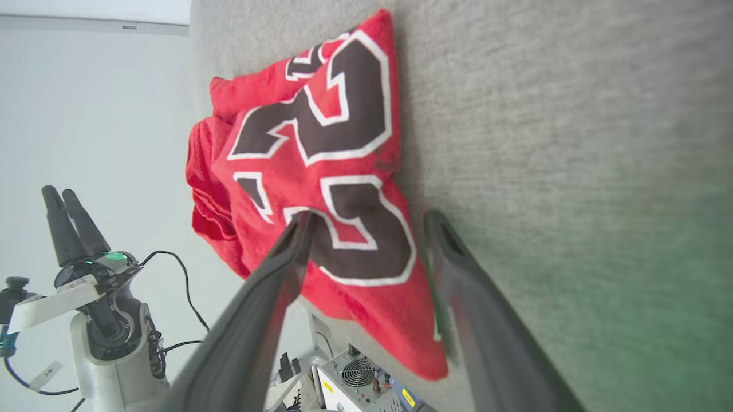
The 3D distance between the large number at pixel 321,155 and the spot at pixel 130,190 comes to 0.966 m.
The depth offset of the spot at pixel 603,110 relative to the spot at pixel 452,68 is -0.026 m.
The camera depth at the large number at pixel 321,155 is 0.101 m.
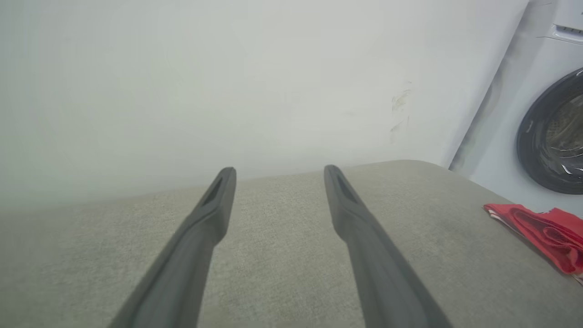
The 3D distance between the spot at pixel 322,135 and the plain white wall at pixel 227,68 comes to 0.299 m.
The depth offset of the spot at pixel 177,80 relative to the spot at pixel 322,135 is -0.211 m.
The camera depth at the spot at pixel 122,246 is 0.217 m.
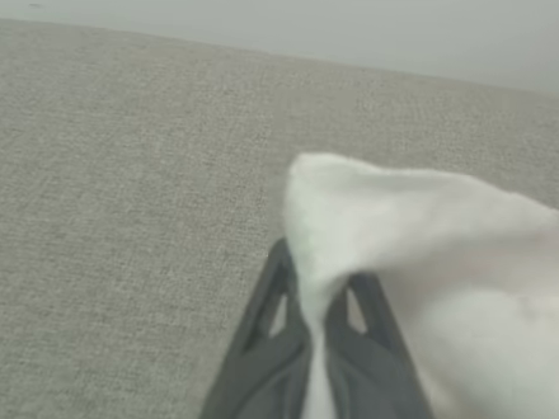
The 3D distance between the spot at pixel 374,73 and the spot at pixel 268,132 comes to 0.108 m.
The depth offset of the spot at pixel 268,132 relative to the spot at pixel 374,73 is -0.073 m.
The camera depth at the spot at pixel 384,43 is 0.554 m.
